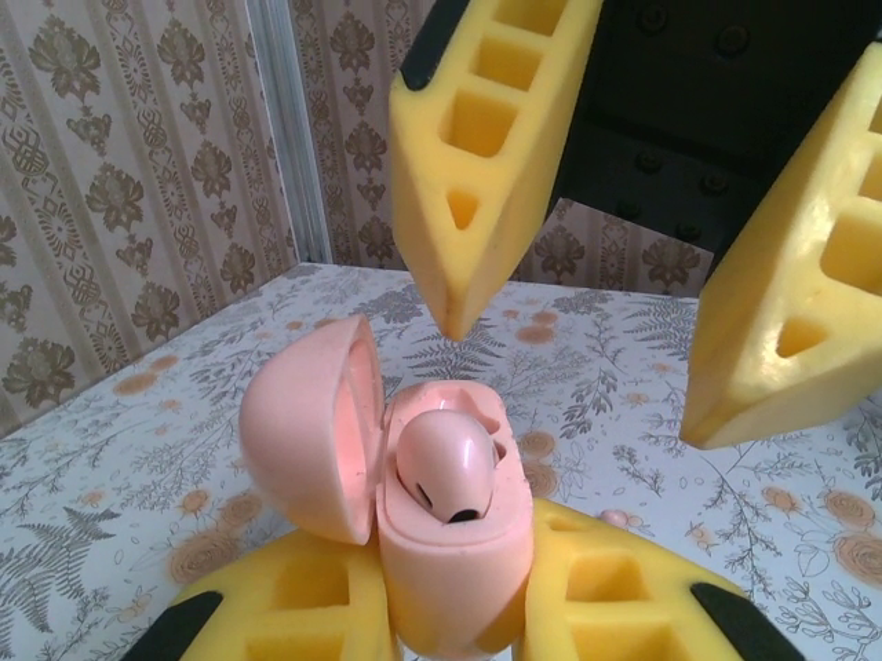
[request] Which is longer, physically speaking: the lid or the earbud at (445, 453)?
[reply] the lid
[request] Which 3D move takes the earbud at (445, 453) to the lid at (310, 416), stated as camera left/right, up/down and forward/back distances? No need to be exact.
[reply] left by 15 millimetres, up by 5 millimetres, back by 5 millimetres
